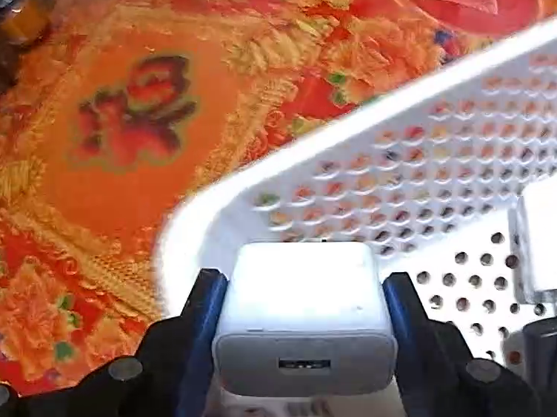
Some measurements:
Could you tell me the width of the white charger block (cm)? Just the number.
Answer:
4
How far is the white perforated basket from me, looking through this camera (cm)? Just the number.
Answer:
15
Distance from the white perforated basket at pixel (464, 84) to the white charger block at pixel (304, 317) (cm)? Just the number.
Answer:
10
